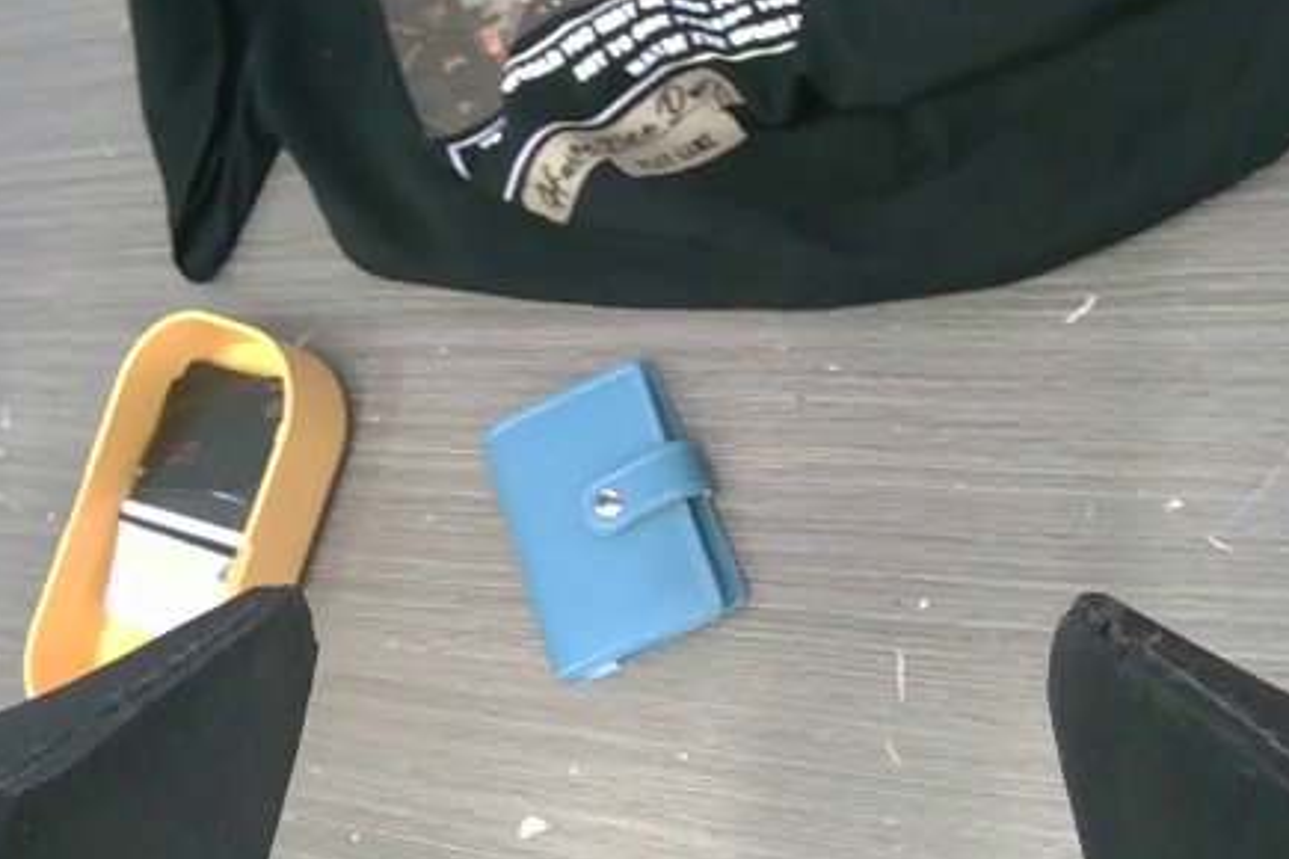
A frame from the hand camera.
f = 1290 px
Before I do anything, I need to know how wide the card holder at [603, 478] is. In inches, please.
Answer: 3.1
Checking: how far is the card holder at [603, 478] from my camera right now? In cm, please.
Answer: 47.1
